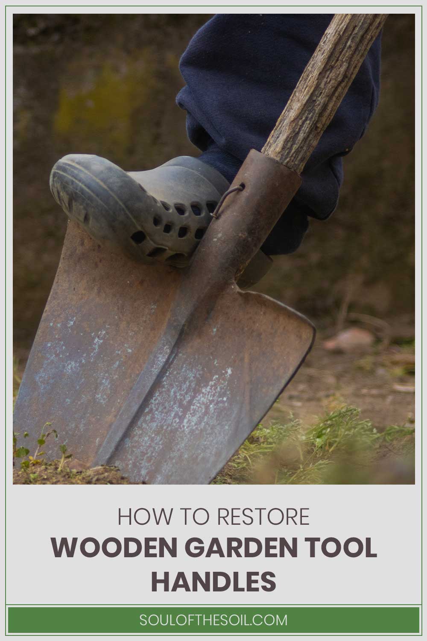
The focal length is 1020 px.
Question: Is it more than 300 cm from the camera to the navy blue trouser leg at column 257, row 98? (Y/N)
Answer: N

Question: Say the depth of the shovel at column 188, row 321. [cm] Round it. Leave out the unit.
Answer: 106

Question: What's the distance between the shovel at column 188, row 321 and the navy blue trouser leg at column 257, row 98 in cm? Round it. Leave out the unit.
Answer: 26

Question: Quick one: depth of the surface at column 82, row 195 in cm? Round it. Leave out the unit.
Answer: 102

Question: From the camera, how far is the surface at column 42, row 392 in cm? Round it. Leave out the unit.
Answer: 109

Question: I need the actual distance from the surface at column 225, row 218 to the surface at column 42, row 392, not the on-screen one. [cm] Round it. Leave out the unit.
Answer: 27

Question: Can you tell how far the surface at column 82, row 273 is from the camera in cm? Round it. Leave out the unit.
Answer: 111

Question: What is the depth value of the surface at column 225, row 218 in cm? Round it. Leave out the unit.
Answer: 106

